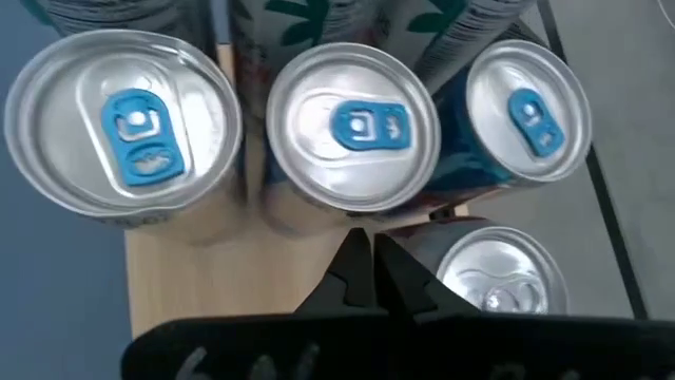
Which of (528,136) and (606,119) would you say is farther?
(606,119)

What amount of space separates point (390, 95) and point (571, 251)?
141.5 centimetres

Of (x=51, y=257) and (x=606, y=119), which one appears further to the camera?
(x=606, y=119)

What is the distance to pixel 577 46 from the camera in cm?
151.5

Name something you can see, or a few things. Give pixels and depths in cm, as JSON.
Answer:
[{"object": "blue-tabbed can", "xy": [351, 126], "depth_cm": 9.8}]

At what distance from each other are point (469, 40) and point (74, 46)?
132mm

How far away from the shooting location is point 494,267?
0.421 ft

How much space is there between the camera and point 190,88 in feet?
0.30

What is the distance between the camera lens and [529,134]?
11.4 cm

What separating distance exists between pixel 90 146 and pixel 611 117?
1.86 metres

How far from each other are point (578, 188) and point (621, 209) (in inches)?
8.10

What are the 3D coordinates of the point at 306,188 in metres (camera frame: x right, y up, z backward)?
(-0.009, 0.001, -0.092)

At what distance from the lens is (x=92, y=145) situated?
0.08 metres

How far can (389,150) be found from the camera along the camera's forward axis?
101 mm

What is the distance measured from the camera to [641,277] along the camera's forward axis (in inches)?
50.21

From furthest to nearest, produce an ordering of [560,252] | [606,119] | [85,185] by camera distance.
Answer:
1. [606,119]
2. [560,252]
3. [85,185]

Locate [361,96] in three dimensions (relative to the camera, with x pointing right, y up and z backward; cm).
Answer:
(0.7, 2.8, -10.1)

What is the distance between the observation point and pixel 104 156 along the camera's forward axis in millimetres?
82
